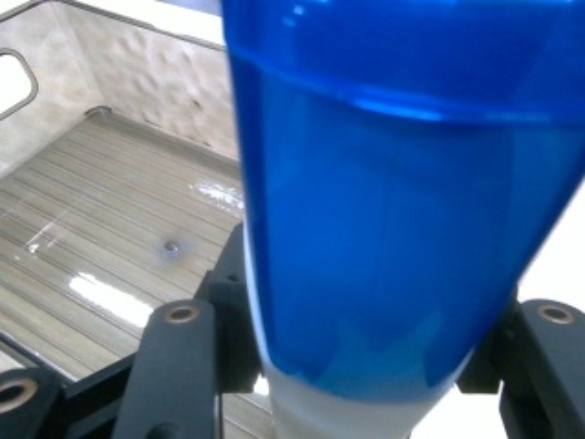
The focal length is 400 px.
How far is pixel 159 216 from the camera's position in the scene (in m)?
0.230

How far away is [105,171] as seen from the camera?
25.3 centimetres

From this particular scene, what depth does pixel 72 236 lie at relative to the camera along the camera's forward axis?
0.223 metres

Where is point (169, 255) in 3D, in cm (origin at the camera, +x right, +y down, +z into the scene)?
(-6.5, 1.9, 21.4)

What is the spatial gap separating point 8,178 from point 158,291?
0.133m

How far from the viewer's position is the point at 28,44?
0.231 meters

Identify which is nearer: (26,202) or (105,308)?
(105,308)

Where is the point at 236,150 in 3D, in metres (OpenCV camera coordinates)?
(-0.035, -0.043, 0.251)

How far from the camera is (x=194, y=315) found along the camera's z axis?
2.80 inches

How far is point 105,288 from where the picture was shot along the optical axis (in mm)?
203

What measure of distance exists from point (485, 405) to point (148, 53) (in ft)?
0.817

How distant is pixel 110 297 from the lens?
0.655 feet

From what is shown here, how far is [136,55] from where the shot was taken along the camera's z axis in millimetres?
238

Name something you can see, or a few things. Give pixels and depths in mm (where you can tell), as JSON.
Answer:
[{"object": "bin", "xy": [85, 229], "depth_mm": 226}, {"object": "blue cup", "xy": [414, 202]}]

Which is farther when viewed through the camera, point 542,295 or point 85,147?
point 85,147

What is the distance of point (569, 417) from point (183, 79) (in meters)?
0.235

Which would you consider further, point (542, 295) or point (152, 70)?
point (152, 70)

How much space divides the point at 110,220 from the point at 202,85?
0.093 m
